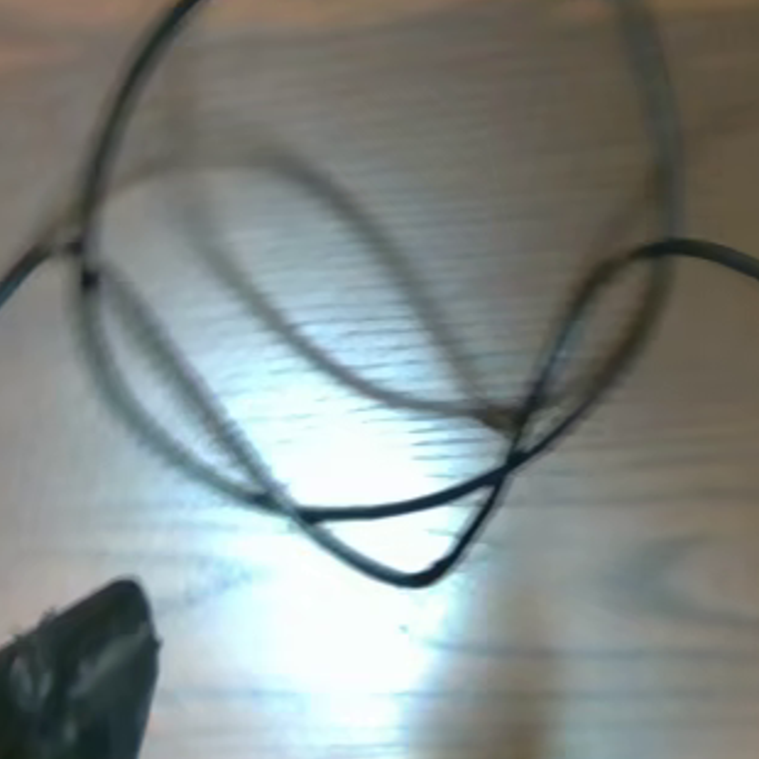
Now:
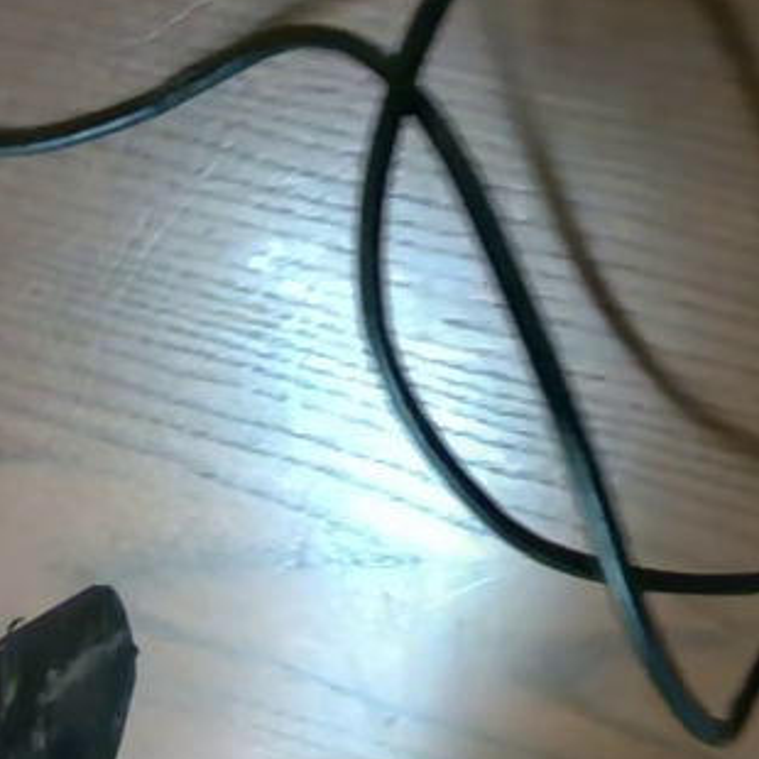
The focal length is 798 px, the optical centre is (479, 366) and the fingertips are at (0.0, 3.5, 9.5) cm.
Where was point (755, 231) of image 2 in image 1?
[368, 275]
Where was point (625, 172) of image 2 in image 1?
[283, 266]
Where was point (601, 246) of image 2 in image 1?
[288, 314]
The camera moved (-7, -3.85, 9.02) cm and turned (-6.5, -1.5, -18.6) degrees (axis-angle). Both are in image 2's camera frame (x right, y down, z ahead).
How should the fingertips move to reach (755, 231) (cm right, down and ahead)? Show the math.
Match in image 1: (368, 275)
Lens distortion: small
With the camera's turn undone = (368, 275) rotated by (6.5, 1.5, 18.6) degrees = (437, 155)
Shift in x = 437 − 755 = -318 px
Pixels from centre = 437 − 479 = -42 px
Depth = (focal length × move right − pixels from centre × move ahead) / shift = (798 × (-7) − (-42) × 9.02) / (-318) = (-5586 − (-378.84)) / (-318) = -5207.16 / (-318) = 16.4 cm
Right of the camera = (x − centre x) × depth / focal length = (755 − 479) × 16.4 / 798 = 5.7 cm
Down from the camera = (y − centre y) × depth / focal length = (231 − 366) × 16.4 / 798 = -2.8 cm
From the fingertips = (right, down, depth) − fingertips = (5.7, -2.8, 16.4) − (0.0, 3.5, 9.5) = (5.7, -6.3, 6.9) cm
Between the fingers? no
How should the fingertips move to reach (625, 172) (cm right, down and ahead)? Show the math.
Match in image 1: (283, 266)
Lens distortion: small
With the camera's turn undone = (283, 266) rotated by (6.5, 1.5, 18.6) degrees = (358, 119)
Shift in x = 358 − 625 = -267 px
Pixels from centre = 358 − 479 = -121 px
Depth = (focal length × move right − pixels from centre × move ahead) / shift = (798 × (-7) − (-121) × 9.02) / (-267) = (-5586 − (-1091.42)) / (-267) = -4494.58 / (-267) = 16.8 cm
Right of the camera = (x − centre x) × depth / focal length = (625 − 479) × 16.8 / 798 = 3.1 cm
Down from the camera = (y − centre y) × depth / focal length = (172 − 366) × 16.8 / 798 = -4.1 cm
From the fingertips = (right, down, depth) − fingertips = (3.1, -4.1, 16.8) − (0.0, 3.5, 9.5) = (3.1, -7.6, 7.3) cm
Between the fingers? no
